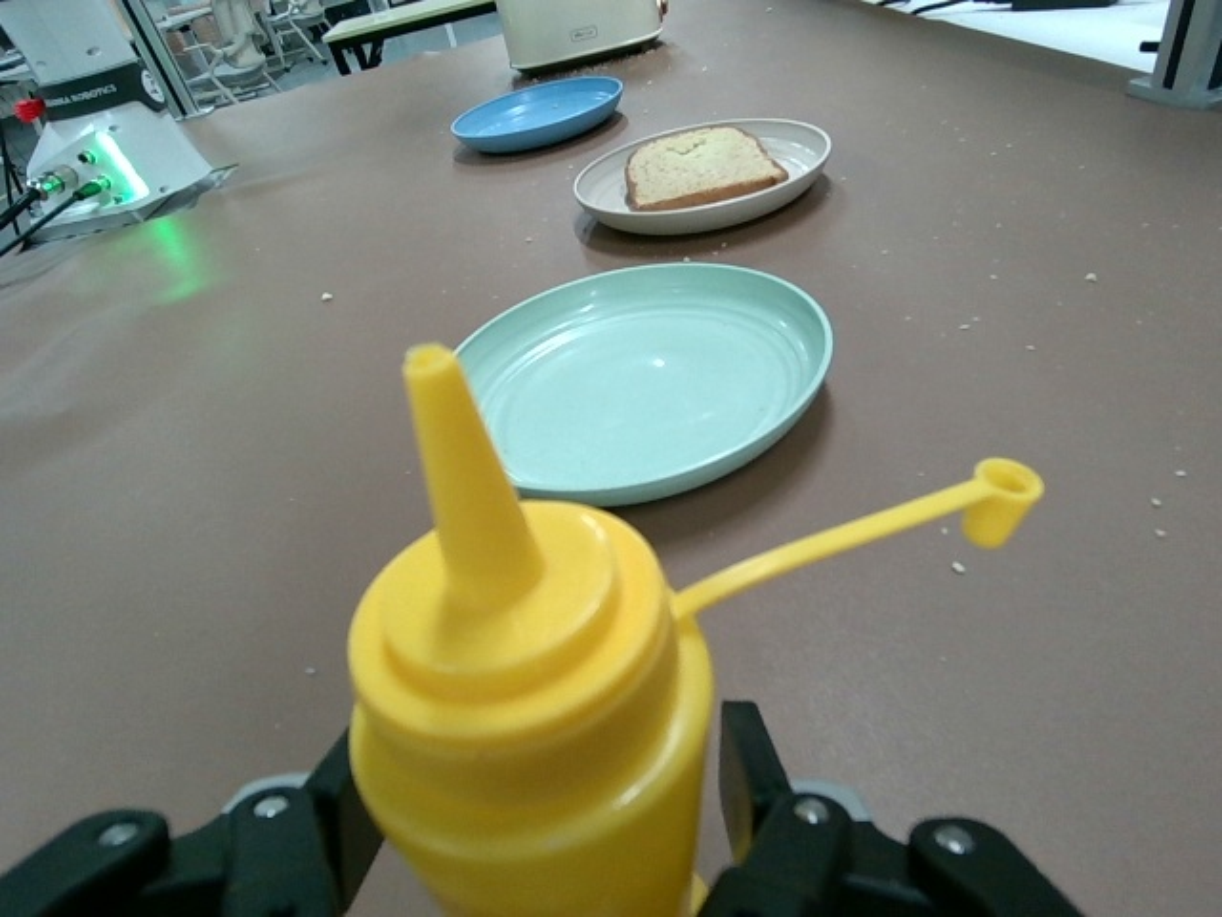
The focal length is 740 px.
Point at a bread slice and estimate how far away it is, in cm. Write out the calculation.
Pixel: (694, 167)
Opposite edges: (627, 182), (764, 152)
Size in pixels = √((764 - 627)² + (182 - 152)²) = 140 px
Physical size ≈ 10.7 cm
Distance = focal length × physical size / size in pixels = 740 × 10.7 / 140 = 56.6 cm
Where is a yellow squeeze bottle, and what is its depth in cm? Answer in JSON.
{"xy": [531, 673], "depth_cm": 8.1}
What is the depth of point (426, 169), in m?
0.808
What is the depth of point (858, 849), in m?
0.107
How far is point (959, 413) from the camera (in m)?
0.321
